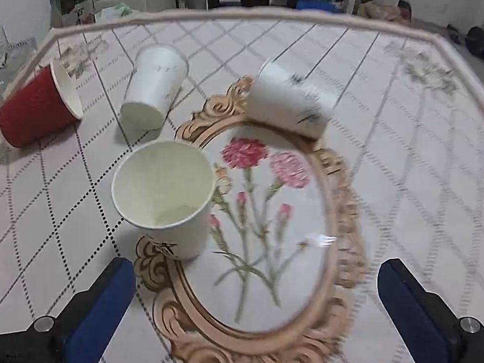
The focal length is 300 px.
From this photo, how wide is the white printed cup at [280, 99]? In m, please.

0.061 meters or so.

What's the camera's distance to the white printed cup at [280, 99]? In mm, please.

The depth is 305 millimeters.

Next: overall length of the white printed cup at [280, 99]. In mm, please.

Around 88 millimeters long.

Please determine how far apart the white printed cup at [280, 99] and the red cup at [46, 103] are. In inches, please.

roughly 10.9 inches

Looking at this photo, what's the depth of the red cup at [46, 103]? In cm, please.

Maybe 28.5 centimeters.

